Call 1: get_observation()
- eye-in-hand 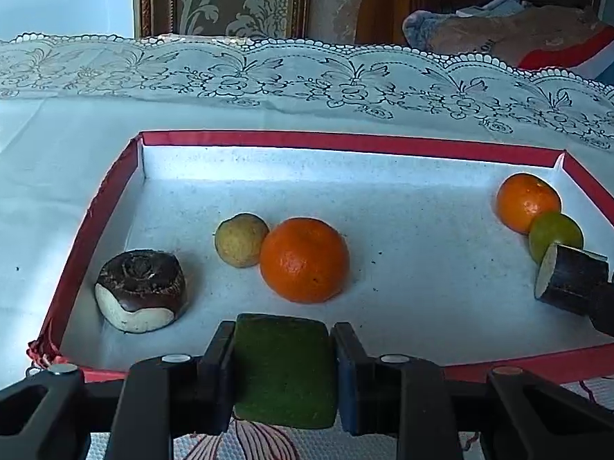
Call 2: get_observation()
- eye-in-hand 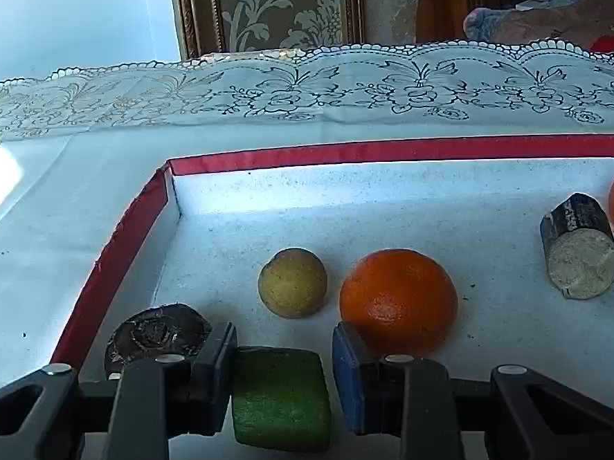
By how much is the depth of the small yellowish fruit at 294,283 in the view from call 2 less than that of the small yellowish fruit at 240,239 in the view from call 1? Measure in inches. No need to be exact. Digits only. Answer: 2
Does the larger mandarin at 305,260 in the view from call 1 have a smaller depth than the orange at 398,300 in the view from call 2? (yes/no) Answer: no
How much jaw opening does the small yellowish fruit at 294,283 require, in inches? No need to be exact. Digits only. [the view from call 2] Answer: 1
